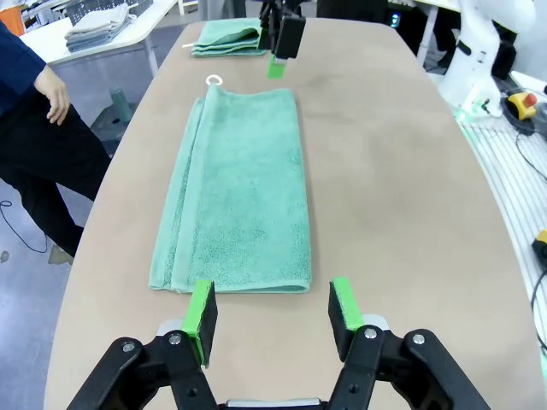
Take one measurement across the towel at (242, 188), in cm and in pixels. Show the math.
Real size ≈ 18.5 cm
Edge pixels: (169, 188), (305, 189)
Size in the image = √((305 - 169)² + (189 - 188)²) = 136 px
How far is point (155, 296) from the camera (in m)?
0.320
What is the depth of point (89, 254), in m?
0.351
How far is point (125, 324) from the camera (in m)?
0.300
